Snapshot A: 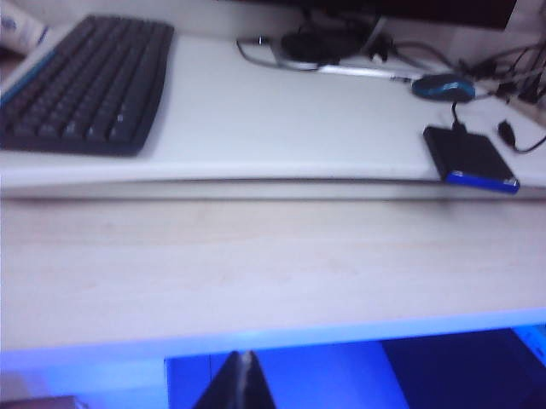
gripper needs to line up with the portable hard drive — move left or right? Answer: Right.
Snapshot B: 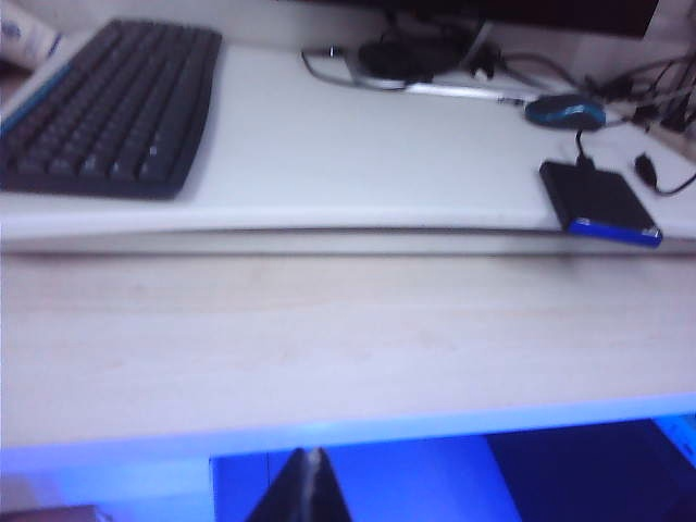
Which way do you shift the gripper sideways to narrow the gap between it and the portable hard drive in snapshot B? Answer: Right.
